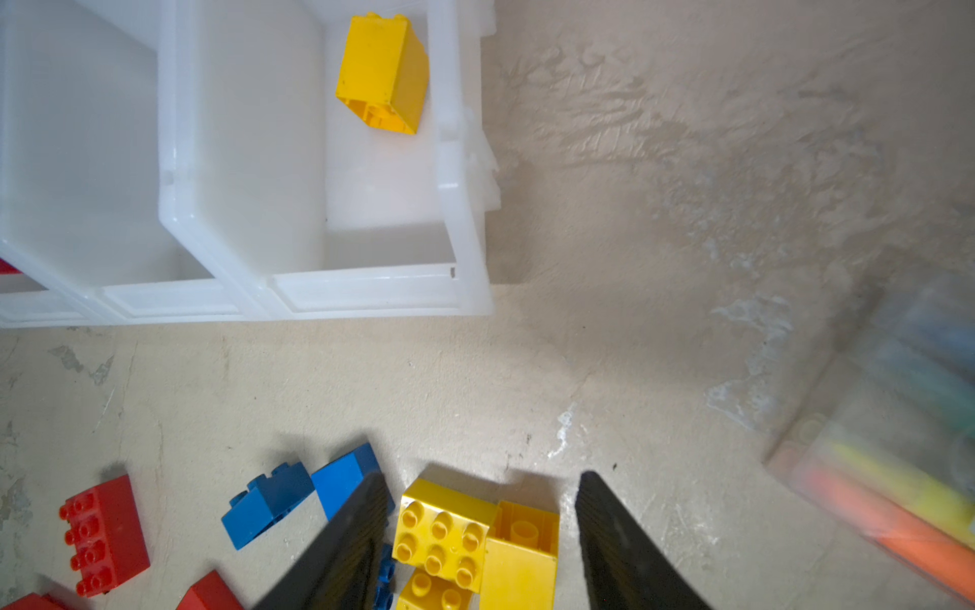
After a left-right flip of the image, is the blue lego at (272, 496) to the right or left of the yellow lego at (445, 526)?
A) right B) left
Answer: A
Suppose a fan blew on the blue lego at (272, 496) from the side that faces the centre of the picture. Which way would it get pushed, left or right?
A) left B) right
Answer: A
